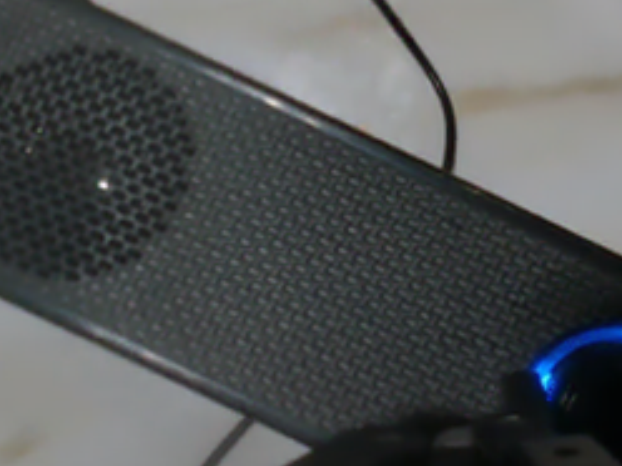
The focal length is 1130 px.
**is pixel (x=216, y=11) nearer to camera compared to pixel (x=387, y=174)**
no

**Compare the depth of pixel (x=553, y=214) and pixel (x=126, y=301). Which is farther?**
pixel (x=553, y=214)

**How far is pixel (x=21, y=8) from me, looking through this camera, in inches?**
approx. 9.3 inches

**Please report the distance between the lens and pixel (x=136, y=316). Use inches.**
approx. 9.3 inches

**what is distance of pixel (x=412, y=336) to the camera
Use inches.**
approx. 9.1 inches

